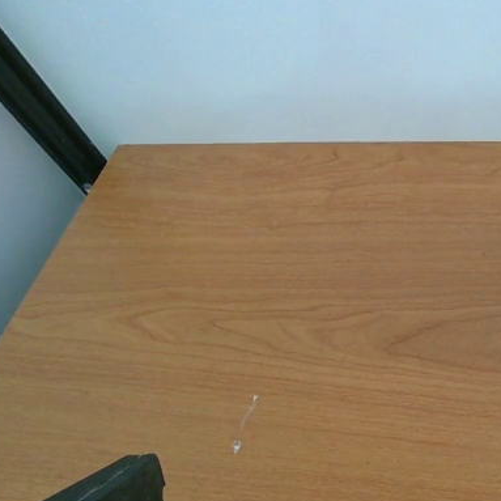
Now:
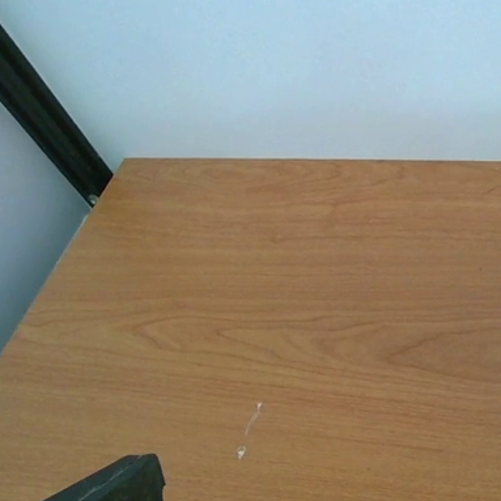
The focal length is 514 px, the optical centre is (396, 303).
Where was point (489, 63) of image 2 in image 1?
[492, 37]
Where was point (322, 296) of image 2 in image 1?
[320, 284]
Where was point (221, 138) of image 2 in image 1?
[216, 122]
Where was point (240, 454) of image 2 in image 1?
[235, 449]
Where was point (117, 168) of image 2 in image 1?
[110, 155]
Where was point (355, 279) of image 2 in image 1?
[353, 266]
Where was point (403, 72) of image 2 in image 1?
[401, 49]
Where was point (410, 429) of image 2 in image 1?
[410, 422]
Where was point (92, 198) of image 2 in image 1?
[86, 186]
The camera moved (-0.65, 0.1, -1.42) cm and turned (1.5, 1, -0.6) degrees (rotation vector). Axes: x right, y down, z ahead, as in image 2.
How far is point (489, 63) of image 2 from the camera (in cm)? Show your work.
Same point in image 1: (492, 37)
Lens distortion: small
With the camera's turn undone = (492, 37) rotated by (-1.5, -1, 0.6) degrees = (484, 56)
Shift in y = 56 - 63 = -7 px, too small to triangulate
Depth: about 39.3 cm
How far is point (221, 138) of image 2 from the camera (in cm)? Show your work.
Same point in image 1: (216, 122)
Lens distortion: small
With the camera's turn undone = (216, 122) rotated by (-1.5, -1, 0.6) degrees = (209, 134)
Shift in x = 209 - 221 = -12 px
Pixels from centre = 209 - 396 = -187 px
Depth = (focal length * move right - pixels from centre * move ahead) / shift = (514 * (-0.65) - (-187) * (-1.42)) / (-12) = (-334.1 - 265.54) / (-12) = -599.64 / (-12) = 50.0 cm
